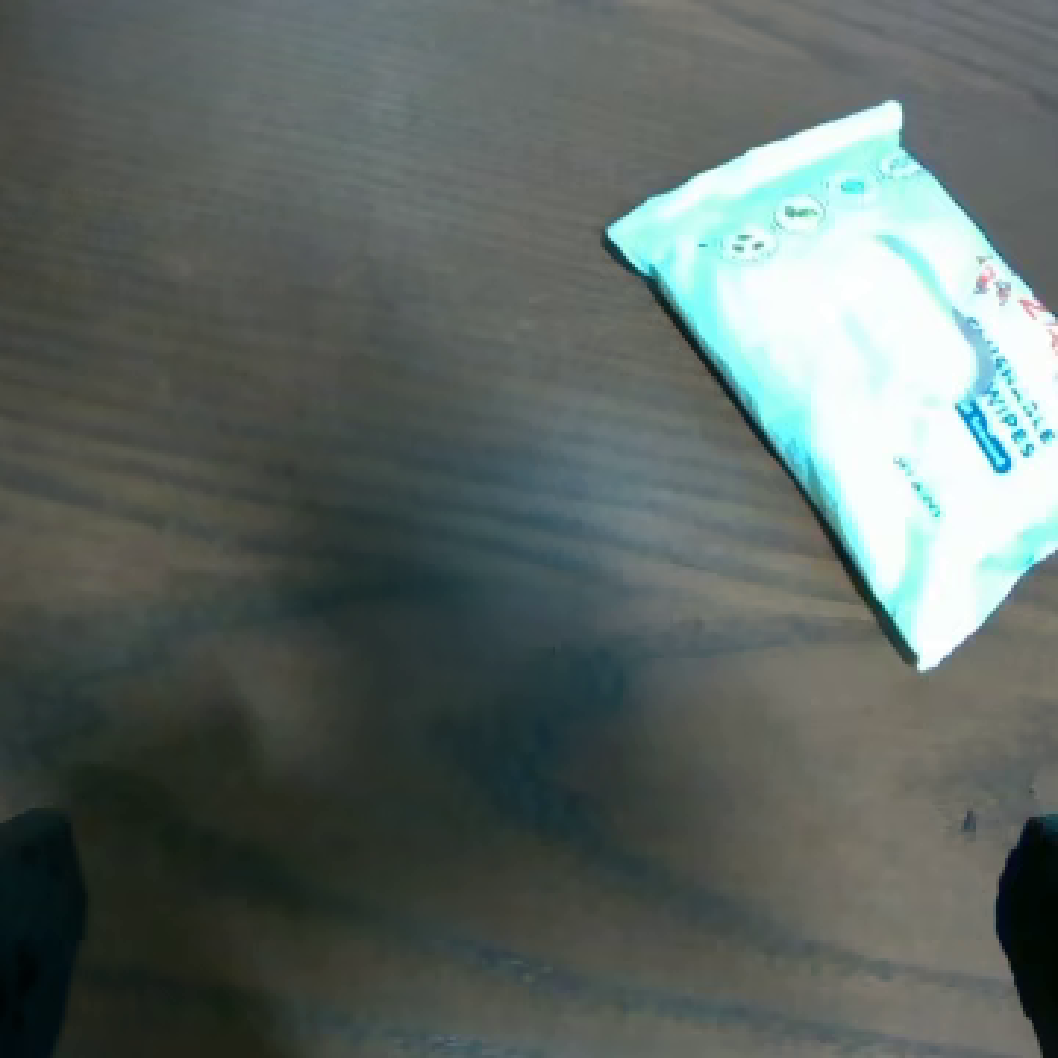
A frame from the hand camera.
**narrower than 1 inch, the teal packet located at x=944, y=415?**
no

